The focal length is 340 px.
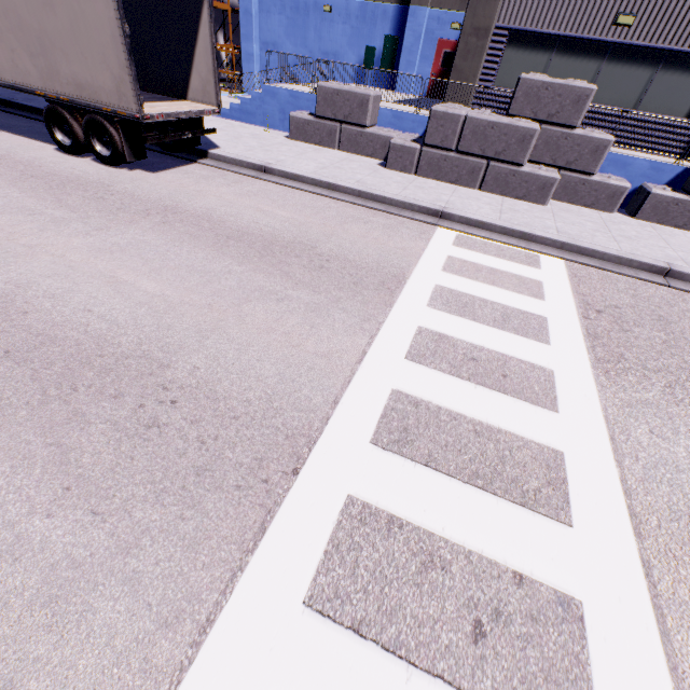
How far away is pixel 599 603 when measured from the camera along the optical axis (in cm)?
256

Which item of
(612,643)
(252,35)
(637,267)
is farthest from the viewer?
(252,35)

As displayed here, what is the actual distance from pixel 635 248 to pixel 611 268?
1387 mm

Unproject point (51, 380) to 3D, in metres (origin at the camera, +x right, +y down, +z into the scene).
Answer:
(-2.95, 0.35, 3.46)

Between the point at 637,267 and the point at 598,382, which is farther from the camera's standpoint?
the point at 637,267

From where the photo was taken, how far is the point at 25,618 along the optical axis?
2.10 m

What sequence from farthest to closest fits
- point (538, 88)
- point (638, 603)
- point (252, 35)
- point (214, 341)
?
point (252, 35)
point (538, 88)
point (214, 341)
point (638, 603)

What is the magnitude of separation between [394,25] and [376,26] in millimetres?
948

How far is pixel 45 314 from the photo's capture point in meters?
4.19

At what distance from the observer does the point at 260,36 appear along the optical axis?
68.0 ft

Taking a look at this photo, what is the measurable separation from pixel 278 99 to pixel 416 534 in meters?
15.1

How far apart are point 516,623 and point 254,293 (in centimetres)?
458

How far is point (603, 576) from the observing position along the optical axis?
2.71 meters

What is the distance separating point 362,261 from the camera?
6.38 m

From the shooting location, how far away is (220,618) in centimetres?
221

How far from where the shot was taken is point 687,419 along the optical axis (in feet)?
13.8

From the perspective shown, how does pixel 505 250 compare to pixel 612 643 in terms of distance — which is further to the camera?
pixel 505 250

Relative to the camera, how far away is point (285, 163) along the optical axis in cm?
999

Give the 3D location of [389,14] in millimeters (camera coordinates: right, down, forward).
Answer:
(2334, -17241, 18000)

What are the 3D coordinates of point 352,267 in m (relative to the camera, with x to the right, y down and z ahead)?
(0.12, -1.37, 6.13)

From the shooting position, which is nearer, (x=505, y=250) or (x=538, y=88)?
(x=505, y=250)

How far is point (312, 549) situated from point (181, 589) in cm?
90

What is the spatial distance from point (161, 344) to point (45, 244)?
3.31 m
